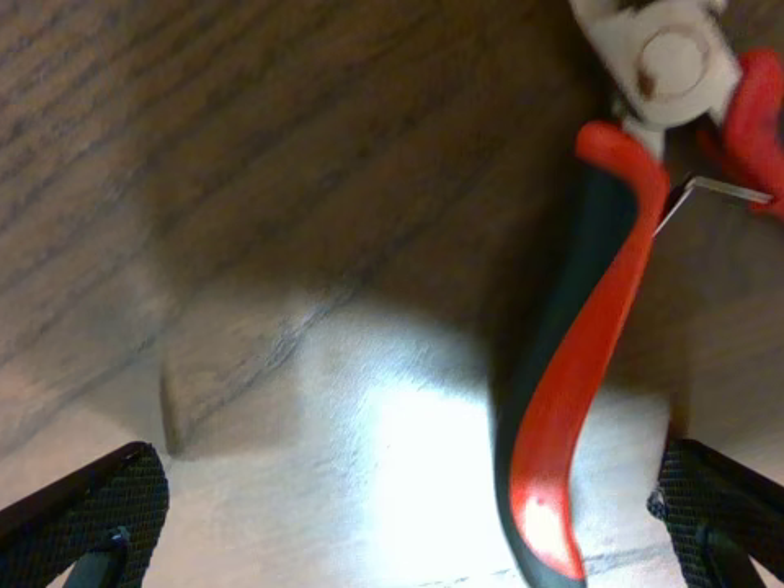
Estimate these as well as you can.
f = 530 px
<question>Guess how far the pliers is from the lens.</question>
<answer>about 6 cm</answer>
<question>Could you tell me the side and height adjustment to line the gripper up with the pliers?</question>
<answer>right by 3 cm, then up by 7 cm</answer>
